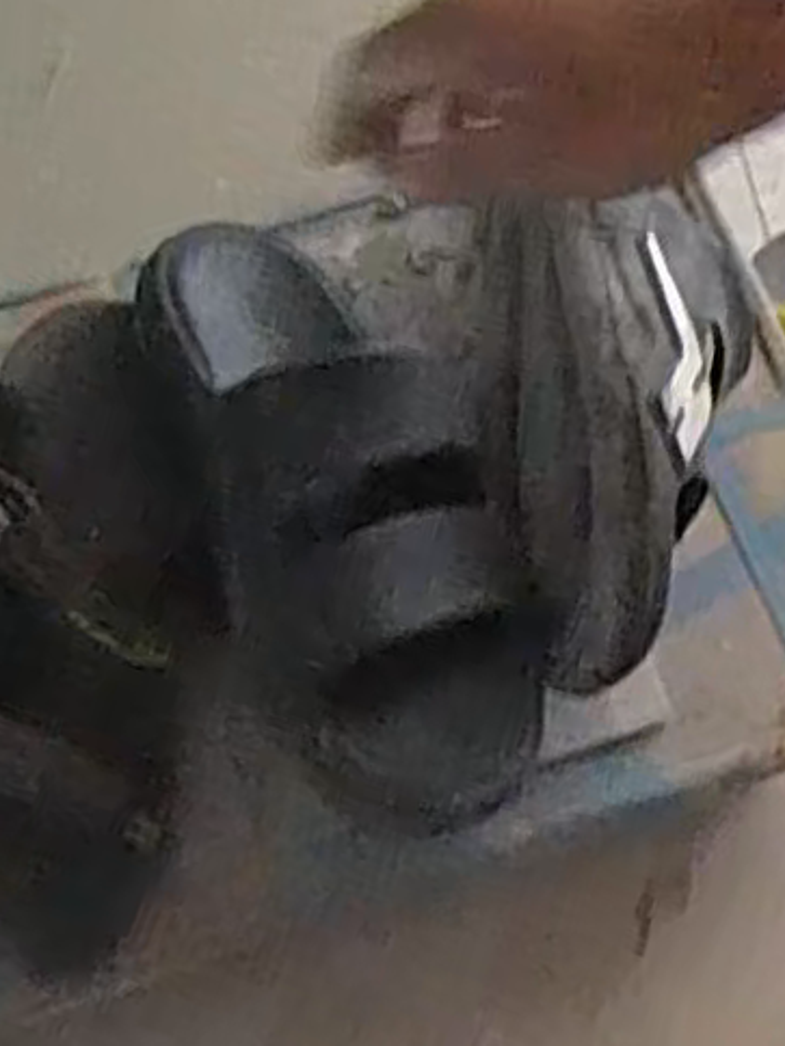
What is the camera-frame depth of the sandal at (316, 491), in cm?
53.7
